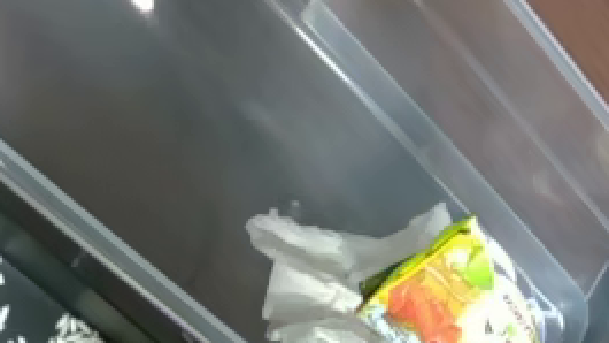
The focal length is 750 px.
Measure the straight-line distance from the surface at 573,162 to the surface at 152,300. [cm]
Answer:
Roughly 15.5 cm.
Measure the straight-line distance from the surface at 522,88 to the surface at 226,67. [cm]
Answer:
Roughly 11.0 cm.
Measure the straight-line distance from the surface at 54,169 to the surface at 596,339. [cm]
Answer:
Roughly 24.7 cm.
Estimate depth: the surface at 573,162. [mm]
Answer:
Roughly 260 mm.
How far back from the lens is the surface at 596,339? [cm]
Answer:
Roughly 33.6 cm.
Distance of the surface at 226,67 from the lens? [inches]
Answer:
Roughly 11.4 in.
